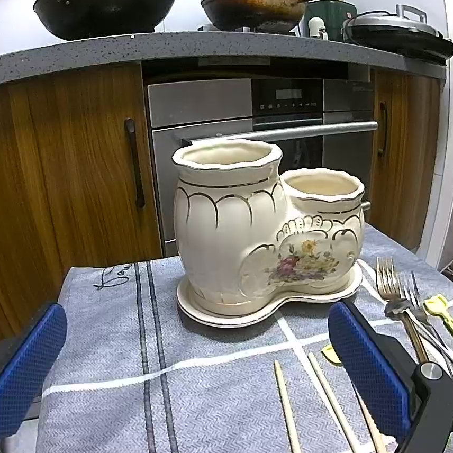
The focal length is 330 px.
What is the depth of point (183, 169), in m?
0.231
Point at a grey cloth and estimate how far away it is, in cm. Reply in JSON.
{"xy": [129, 437], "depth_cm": 18.2}
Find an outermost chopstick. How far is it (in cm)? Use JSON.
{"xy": [279, 375], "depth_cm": 22.6}
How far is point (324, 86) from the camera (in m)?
0.643
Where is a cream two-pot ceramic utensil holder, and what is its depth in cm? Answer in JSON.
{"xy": [258, 236], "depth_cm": 23.2}
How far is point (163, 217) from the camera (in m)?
0.596
